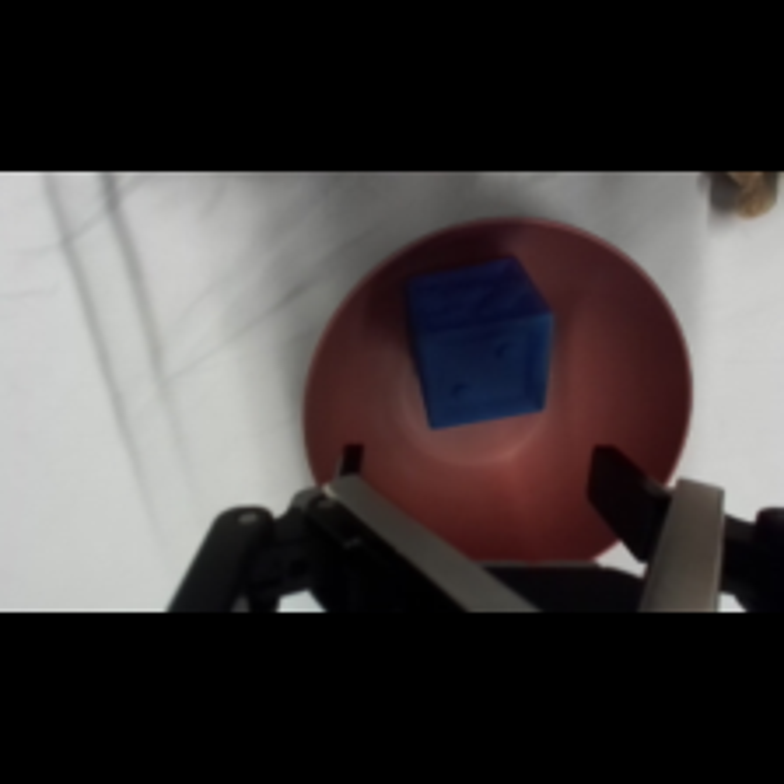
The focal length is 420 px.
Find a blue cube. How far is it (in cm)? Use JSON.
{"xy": [481, 337], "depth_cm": 17.1}
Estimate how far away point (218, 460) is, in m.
0.258
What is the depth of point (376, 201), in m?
0.222
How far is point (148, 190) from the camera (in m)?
0.218
